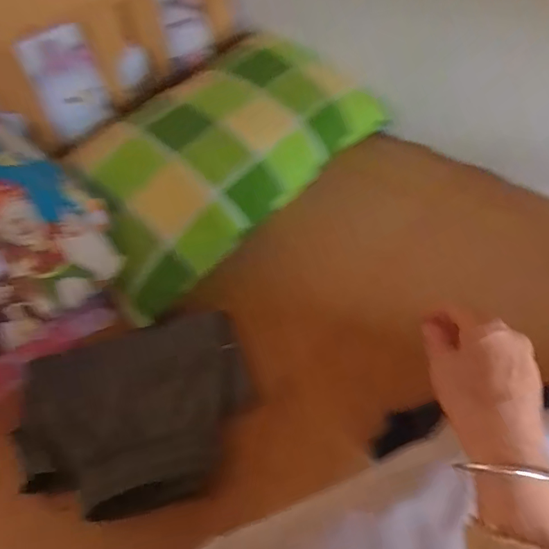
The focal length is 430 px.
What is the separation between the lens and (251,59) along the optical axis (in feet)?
3.02

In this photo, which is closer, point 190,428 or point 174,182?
point 190,428

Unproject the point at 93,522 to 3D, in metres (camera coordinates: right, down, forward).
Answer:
(-0.226, 0.309, 0.533)

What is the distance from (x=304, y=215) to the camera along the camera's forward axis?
94.7 cm

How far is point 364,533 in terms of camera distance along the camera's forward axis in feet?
1.10

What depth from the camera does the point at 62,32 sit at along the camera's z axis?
0.78 meters

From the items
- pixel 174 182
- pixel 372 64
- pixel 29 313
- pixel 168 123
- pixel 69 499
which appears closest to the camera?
pixel 69 499

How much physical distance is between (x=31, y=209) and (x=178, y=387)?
0.34 meters

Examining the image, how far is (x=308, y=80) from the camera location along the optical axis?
0.92m

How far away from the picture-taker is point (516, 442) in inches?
9.32

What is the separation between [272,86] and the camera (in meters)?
0.91

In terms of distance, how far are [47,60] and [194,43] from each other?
374 mm

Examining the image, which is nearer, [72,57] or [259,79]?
[72,57]

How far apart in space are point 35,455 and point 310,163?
60.6 centimetres

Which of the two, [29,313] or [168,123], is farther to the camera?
[168,123]

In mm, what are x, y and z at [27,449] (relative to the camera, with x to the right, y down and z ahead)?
(-312, 221, 539)

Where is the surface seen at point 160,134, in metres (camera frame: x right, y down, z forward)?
(-0.221, -0.271, 0.829)

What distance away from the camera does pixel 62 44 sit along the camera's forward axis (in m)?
0.81

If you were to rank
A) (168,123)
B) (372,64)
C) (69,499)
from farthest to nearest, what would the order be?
(372,64), (168,123), (69,499)

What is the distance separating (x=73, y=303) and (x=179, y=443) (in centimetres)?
26.2

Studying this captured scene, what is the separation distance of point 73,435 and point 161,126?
55.8cm

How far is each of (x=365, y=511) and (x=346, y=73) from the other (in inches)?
33.50

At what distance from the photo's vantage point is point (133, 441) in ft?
1.80
